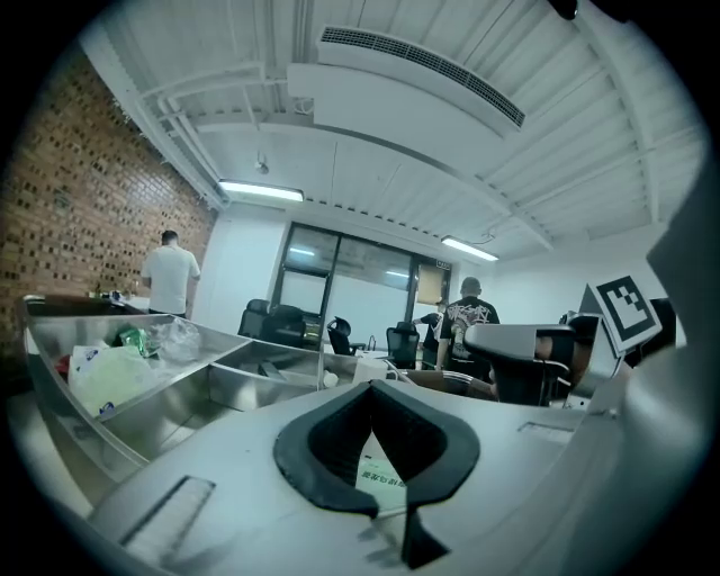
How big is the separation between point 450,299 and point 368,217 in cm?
236.6

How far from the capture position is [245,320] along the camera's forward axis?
1719 mm

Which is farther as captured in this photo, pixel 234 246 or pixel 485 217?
pixel 234 246

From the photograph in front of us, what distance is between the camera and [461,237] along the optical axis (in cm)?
286.1

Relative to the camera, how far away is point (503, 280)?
293.2cm

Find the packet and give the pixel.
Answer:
(383,479)

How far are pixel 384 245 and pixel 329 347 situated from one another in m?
2.131

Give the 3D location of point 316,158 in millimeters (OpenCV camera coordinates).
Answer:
(-545, -1565, 1705)

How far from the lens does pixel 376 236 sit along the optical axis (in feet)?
10.101

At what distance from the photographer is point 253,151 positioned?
1.561 meters

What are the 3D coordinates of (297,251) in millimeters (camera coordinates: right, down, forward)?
(-1175, -672, 2938)

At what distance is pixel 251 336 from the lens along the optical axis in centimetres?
164.7

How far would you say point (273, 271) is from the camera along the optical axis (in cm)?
258.8

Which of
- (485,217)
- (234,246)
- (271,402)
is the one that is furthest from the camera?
(234,246)

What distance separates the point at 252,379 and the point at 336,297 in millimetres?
2751

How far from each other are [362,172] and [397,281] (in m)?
2.037

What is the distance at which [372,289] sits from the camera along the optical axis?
3.143 meters
